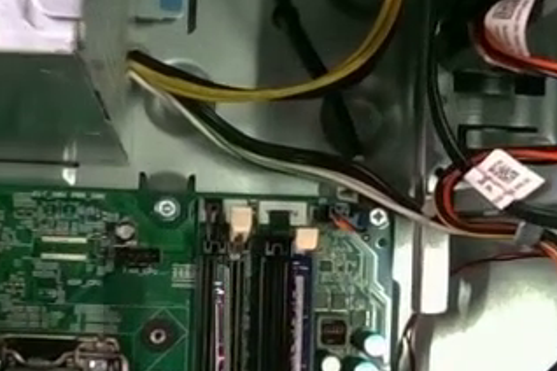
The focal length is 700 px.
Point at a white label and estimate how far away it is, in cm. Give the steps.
Location: (500, 177)
Opposite edges: (484, 162), (524, 197)
Size in pixels = √((524 − 484)² + (197 − 162)²) = 53 px
Physical size ≈ 1.3 cm
Distance = focal length × physical size / size in pixels = 700 × 1.3 / 53 = 17.2 cm
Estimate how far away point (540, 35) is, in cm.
19.6
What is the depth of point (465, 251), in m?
0.254
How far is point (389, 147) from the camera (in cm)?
25.1
